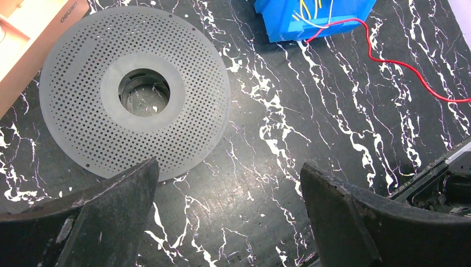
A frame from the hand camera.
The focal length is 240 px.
**Question:** What's the depth of the spool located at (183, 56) in this frame in centimeters? Digits only.
**Answer:** 27.9

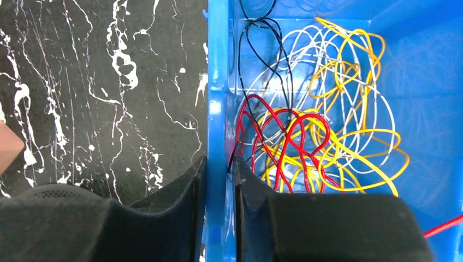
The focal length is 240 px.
**Question:** What's the depth of the blue bin located at (431, 76) in this frame in centimeters? Digits only.
**Answer:** 15.5

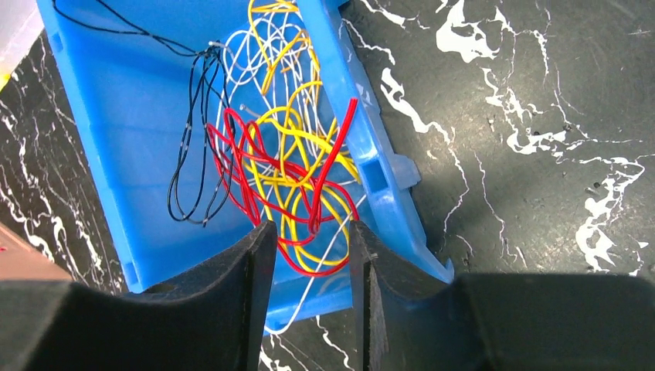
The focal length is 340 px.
**Question:** What's the depth of the blue bin located at (115, 139) in this frame in centimeters? Digits only.
**Answer:** 19.0

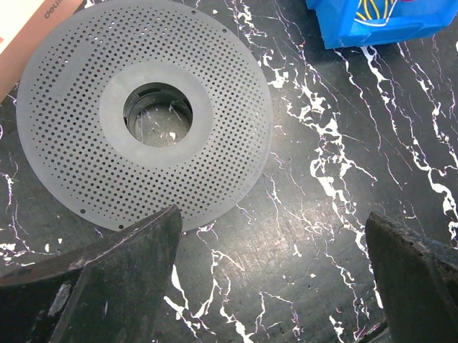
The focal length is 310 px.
**Question:** What's the depth of the black perforated spool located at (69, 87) in this frame in centimeters? Digits only.
**Answer:** 23.8

